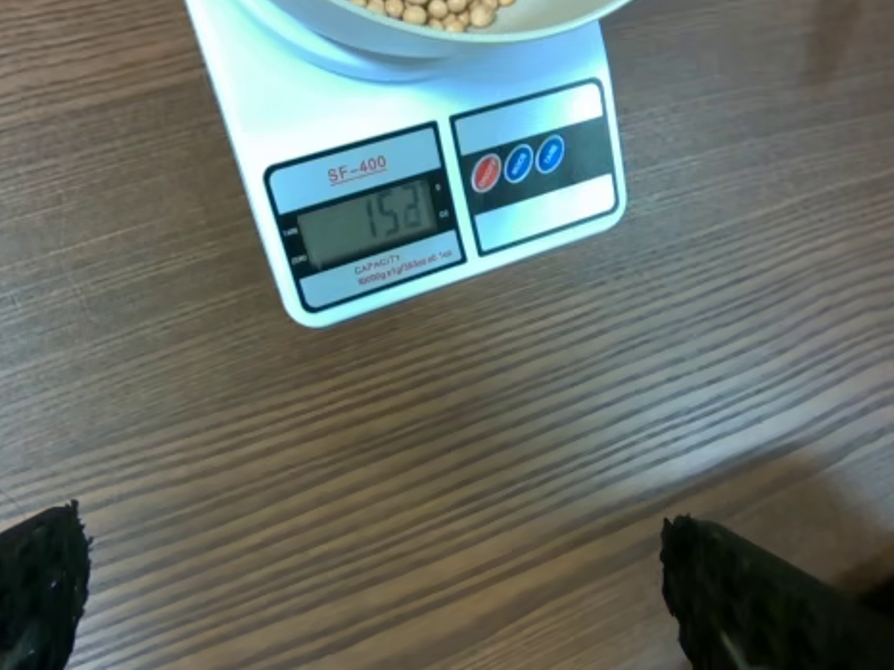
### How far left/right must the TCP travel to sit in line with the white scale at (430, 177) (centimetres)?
right by 1.5

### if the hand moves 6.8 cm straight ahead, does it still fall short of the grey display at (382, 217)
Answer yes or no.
Yes

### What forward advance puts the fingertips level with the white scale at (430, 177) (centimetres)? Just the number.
16.6

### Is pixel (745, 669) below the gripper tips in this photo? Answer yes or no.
Yes

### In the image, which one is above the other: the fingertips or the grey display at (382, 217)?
The grey display at (382, 217)

